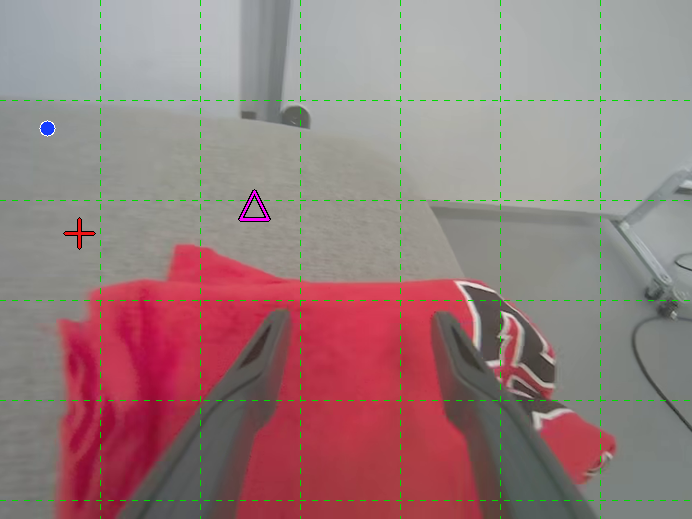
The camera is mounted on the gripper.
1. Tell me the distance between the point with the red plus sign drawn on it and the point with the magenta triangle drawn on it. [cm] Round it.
10cm.
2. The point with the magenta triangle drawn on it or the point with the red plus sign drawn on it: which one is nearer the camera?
The point with the red plus sign drawn on it.
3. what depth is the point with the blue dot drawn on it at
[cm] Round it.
25cm.
